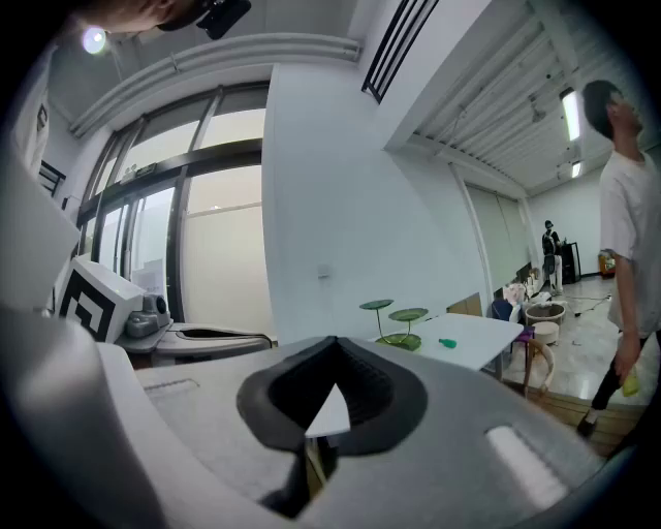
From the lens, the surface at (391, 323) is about 109.2 centimeters away.
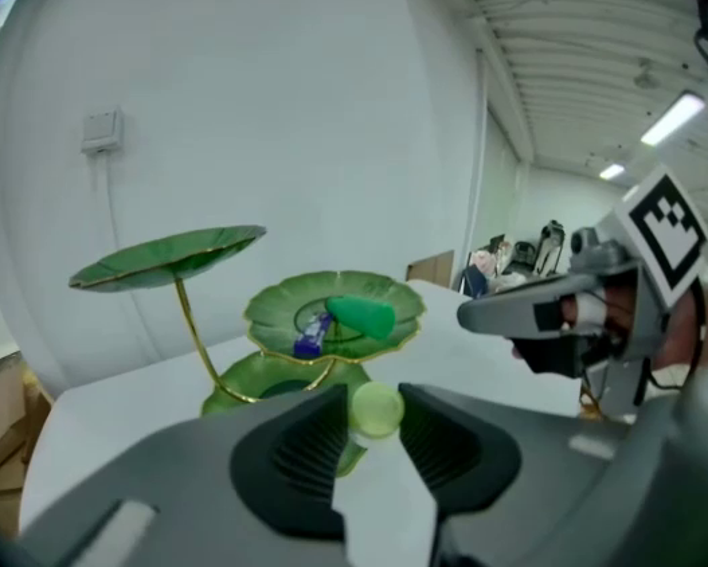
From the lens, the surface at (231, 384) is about 27.3 centimeters away.
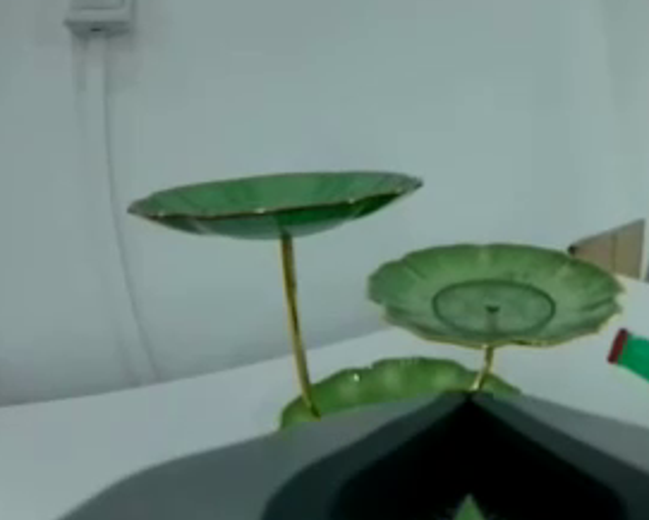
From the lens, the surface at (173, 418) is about 43.4 centimeters away.
